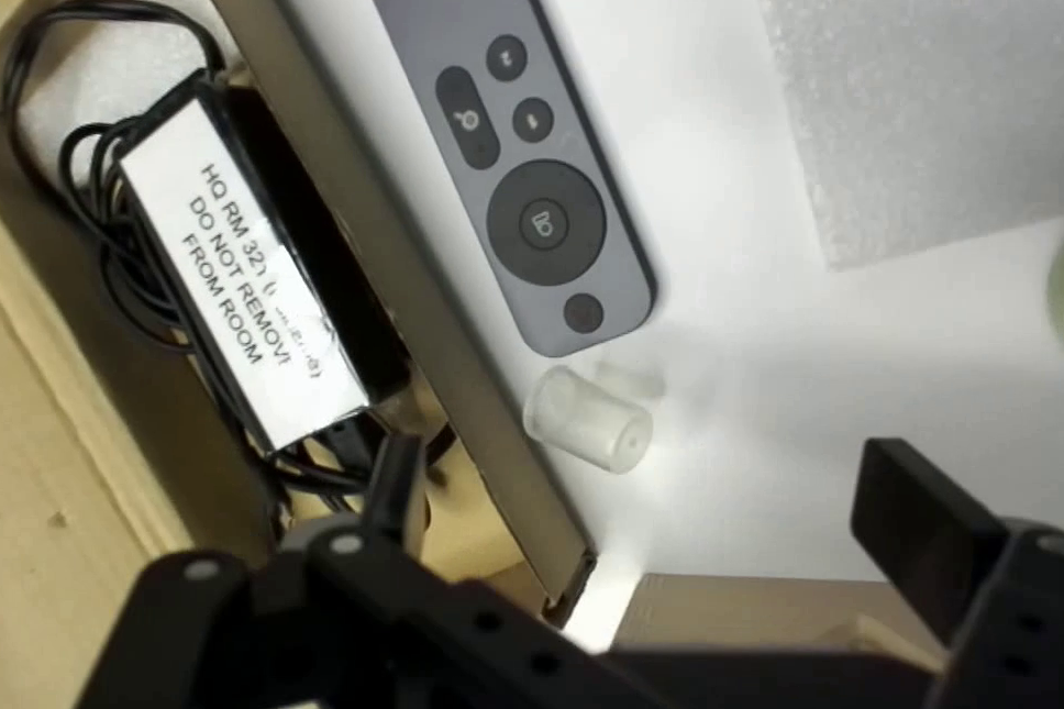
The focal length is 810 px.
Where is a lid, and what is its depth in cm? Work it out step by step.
Position in the image: (587, 418)
Endpoints: (530, 394), (646, 448)
Apparent size = √((646 − 530)² + (448 − 394)²) = 128 px
Actual size ≈ 4.3 cm
Depth = focal length × actual size / apparent size = 810 × 4.3 / 128 = 27.2 cm
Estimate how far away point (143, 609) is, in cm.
10.0
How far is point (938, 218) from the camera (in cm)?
21.2
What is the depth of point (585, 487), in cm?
28.0
